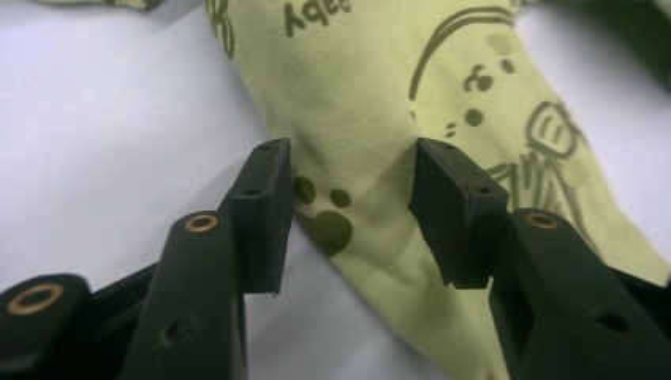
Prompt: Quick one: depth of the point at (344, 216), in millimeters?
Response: 97 mm.

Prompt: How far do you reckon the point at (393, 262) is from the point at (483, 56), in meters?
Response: 0.069 m.

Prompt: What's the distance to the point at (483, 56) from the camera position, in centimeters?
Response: 10.6 cm.

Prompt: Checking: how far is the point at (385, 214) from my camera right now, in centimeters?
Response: 9.9 cm.

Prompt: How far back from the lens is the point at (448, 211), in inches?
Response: 3.2 in.

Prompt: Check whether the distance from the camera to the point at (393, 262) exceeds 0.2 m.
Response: No.

